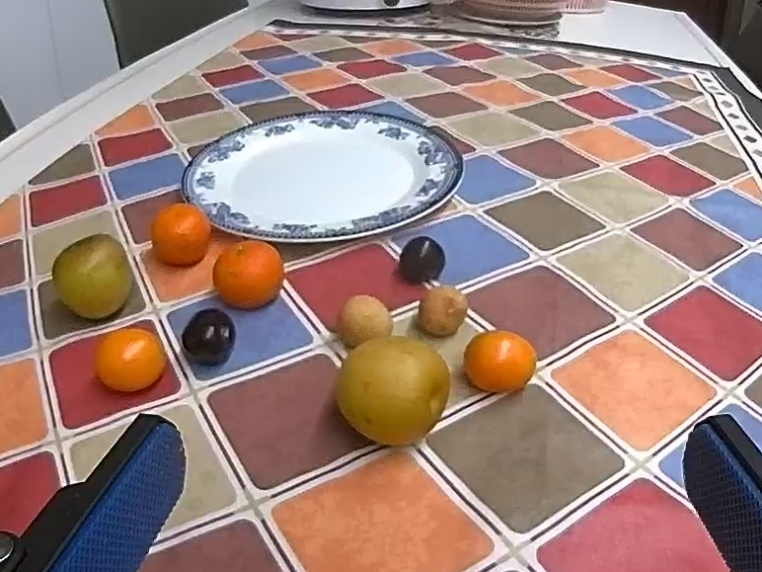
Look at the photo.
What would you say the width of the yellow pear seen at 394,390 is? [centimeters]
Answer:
I'd estimate 4.6 centimeters.
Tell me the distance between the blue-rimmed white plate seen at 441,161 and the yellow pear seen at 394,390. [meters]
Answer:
0.267 meters or so.
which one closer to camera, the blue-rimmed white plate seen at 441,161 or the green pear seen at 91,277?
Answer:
That would be the green pear.
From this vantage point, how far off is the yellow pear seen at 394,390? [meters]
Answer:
Its depth is about 0.238 meters.
